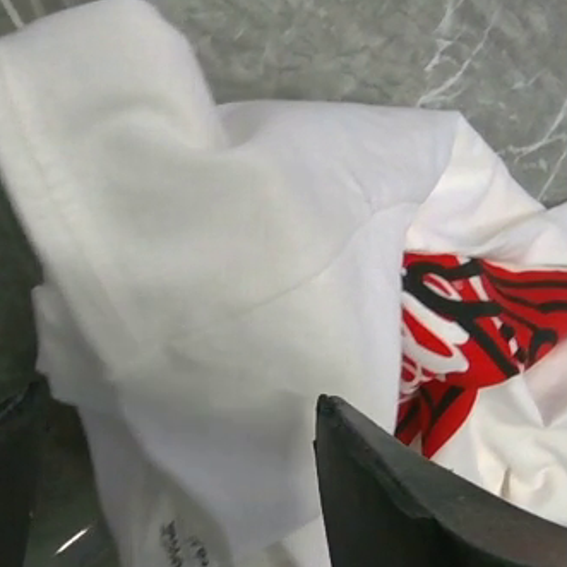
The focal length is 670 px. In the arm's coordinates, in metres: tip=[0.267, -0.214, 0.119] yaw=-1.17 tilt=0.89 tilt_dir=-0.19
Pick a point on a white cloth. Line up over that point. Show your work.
White cloth: pixel (218, 245)
Where the gripper would land: (159, 397)
Offset right in the image ≈ 0.012 m
Offset up in the image ≈ 0.035 m
Image right, in the arm's axes = (cos(yaw), sin(yaw)) = (cos(-1.17), sin(-1.17)) = (0.390, -0.921)
Image up, in the arm's axes = (-sin(yaw), cos(yaw)) = (0.921, 0.390)
Move = offset right · image right + offset up · image up = 0.012 · (0.390, -0.921) + 0.035 · (0.921, 0.390) = (0.037, 0.003) m
Goal = tip + move = (0.267, -0.214) + (0.037, 0.003) = (0.304, -0.211) m
Distance to move = √(0.037² + 0.003²) = 0.037 m
Lined up before the move (within 0.02 m)? 0.037 ≥ 0.02, so no
